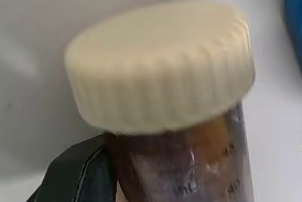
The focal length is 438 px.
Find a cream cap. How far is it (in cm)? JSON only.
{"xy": [160, 66], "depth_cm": 7.6}
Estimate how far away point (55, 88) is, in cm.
9.4
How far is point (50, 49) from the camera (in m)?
0.091
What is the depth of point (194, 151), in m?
0.086
